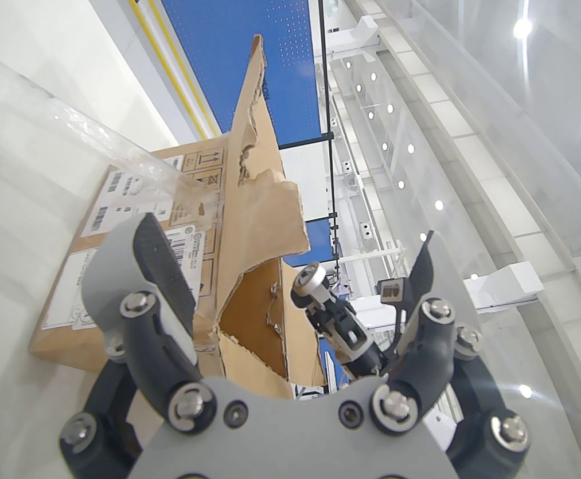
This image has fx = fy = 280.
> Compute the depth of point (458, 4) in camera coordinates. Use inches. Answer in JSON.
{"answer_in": 210.5}
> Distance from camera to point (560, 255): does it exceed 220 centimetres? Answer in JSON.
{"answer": true}
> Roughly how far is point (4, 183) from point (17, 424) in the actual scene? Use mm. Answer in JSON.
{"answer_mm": 192}
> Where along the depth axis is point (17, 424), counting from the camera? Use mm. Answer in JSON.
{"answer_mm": 201}
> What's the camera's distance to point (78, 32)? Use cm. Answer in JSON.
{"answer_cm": 31.0}
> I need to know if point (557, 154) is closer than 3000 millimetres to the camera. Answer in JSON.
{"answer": false}
